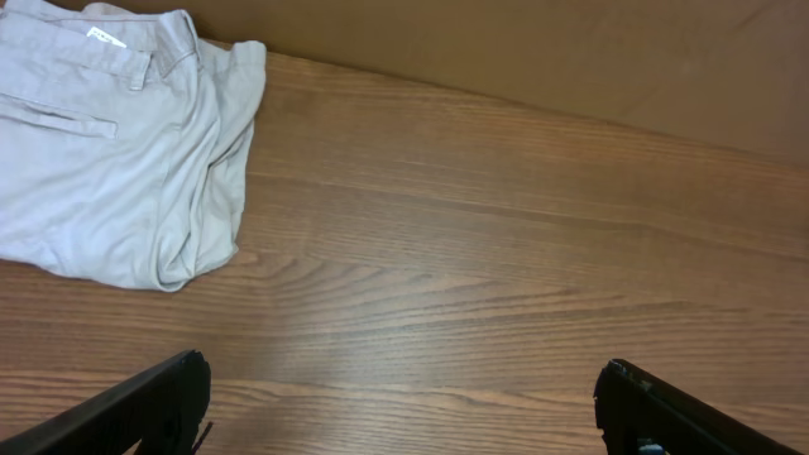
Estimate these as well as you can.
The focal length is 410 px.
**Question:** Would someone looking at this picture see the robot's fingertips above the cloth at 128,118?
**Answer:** No.

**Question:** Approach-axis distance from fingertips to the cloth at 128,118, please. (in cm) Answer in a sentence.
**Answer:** The remaining forward travel before the fingers are even with the cloth at 128,118 is 33.4cm.

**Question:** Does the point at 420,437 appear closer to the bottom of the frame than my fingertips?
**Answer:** Yes.

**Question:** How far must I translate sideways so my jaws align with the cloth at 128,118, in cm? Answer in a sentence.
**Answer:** The lateral offset of the cloth at 128,118 from the gripper fingertips is 27.4cm left.

